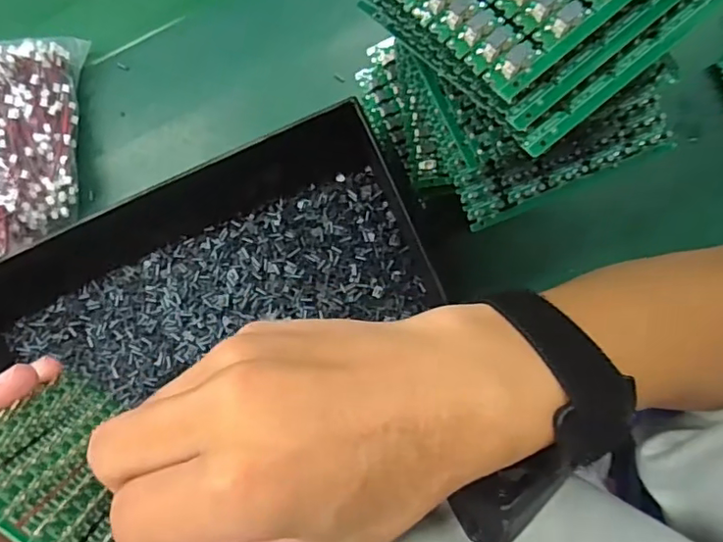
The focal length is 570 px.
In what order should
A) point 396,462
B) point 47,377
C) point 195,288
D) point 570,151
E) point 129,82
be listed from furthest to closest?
point 129,82 → point 195,288 → point 570,151 → point 47,377 → point 396,462

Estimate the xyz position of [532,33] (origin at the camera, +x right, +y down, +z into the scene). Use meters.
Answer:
(0.047, -0.065, 0.165)

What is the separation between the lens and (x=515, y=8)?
167mm

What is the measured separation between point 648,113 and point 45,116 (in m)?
0.305

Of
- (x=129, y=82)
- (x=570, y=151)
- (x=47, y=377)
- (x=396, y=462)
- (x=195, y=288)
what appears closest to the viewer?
(x=396, y=462)

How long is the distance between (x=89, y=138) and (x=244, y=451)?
27.2 cm

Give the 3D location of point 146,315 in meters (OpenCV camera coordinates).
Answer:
(-0.113, 0.024, 0.297)

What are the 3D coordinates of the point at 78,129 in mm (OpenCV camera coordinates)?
(-167, -82, 338)

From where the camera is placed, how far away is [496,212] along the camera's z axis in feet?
0.789

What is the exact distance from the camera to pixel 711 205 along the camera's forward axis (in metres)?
0.354

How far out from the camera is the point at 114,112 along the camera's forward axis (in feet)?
1.129

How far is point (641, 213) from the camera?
360 millimetres

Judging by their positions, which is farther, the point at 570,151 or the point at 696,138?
the point at 696,138

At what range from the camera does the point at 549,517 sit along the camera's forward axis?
0.350 meters

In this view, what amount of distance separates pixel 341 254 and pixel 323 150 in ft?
0.186

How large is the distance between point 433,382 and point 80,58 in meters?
0.293

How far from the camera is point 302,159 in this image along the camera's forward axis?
31.1cm

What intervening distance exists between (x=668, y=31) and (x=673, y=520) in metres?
0.247

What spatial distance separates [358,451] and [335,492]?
1.2cm

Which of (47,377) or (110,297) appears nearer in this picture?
(47,377)

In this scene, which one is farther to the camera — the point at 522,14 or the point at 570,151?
the point at 570,151

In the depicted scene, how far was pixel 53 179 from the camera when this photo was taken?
0.320 m

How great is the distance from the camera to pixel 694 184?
1.164ft
